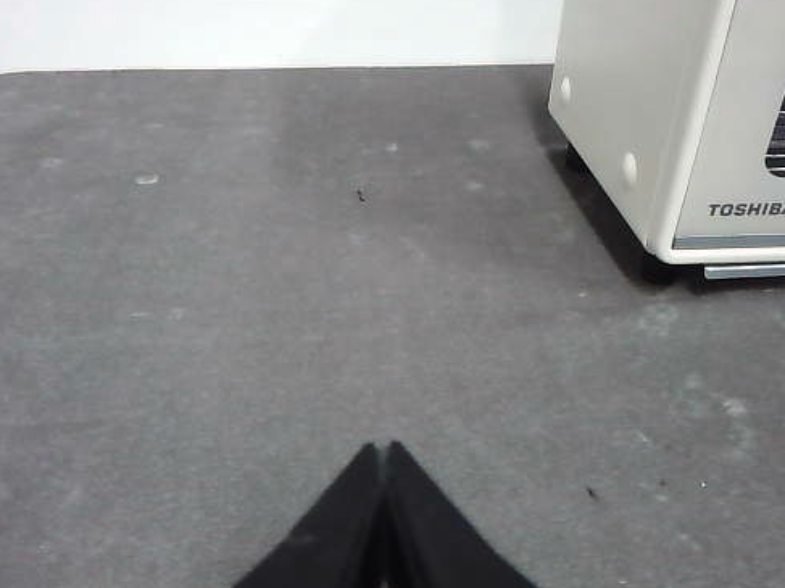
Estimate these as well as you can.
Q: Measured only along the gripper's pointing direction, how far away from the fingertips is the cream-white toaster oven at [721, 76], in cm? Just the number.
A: 21.7
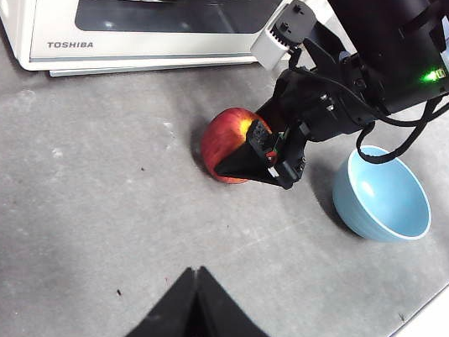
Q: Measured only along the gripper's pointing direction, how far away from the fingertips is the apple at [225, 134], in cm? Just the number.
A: 26.2
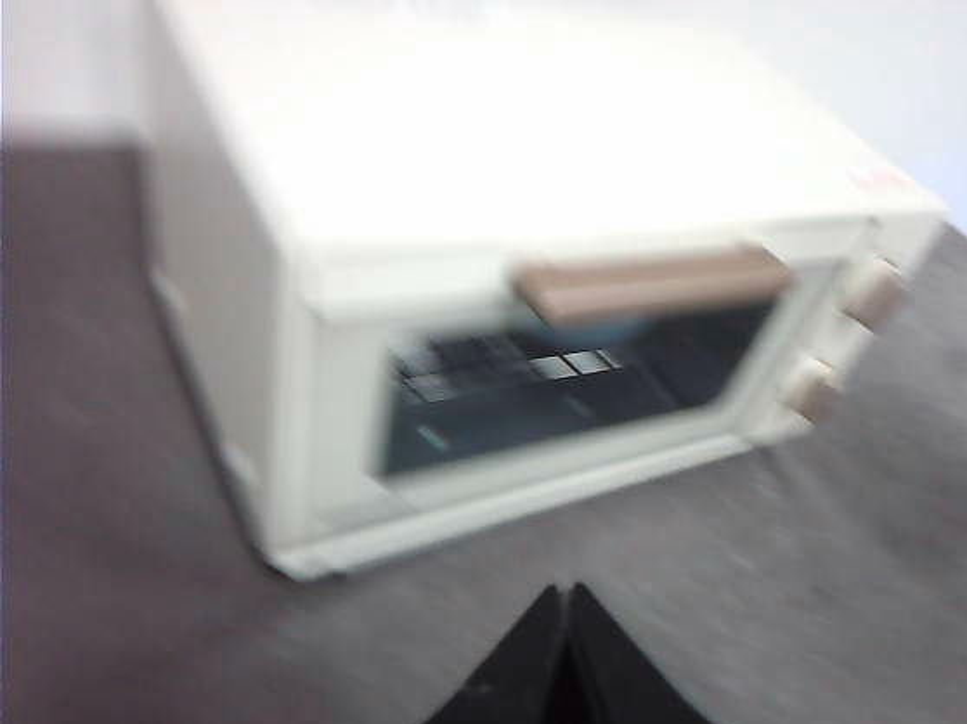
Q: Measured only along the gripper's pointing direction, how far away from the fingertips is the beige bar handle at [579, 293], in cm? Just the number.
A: 18.7
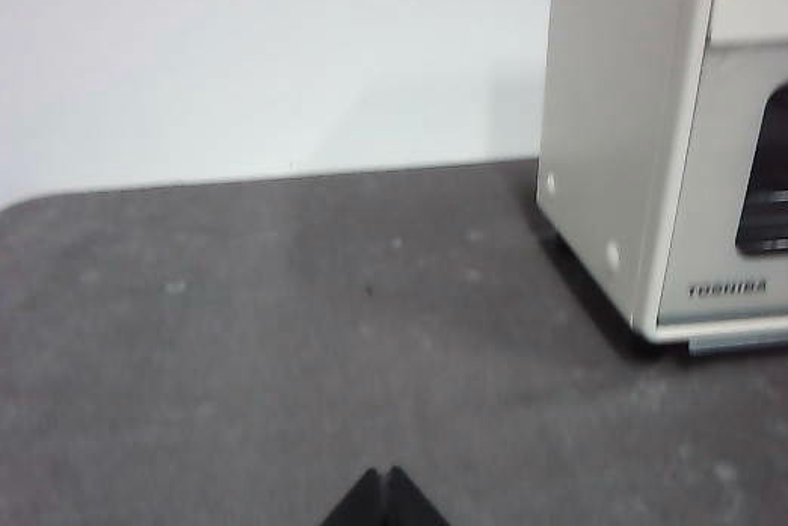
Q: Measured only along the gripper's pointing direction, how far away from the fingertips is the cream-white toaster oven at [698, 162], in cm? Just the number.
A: 21.8
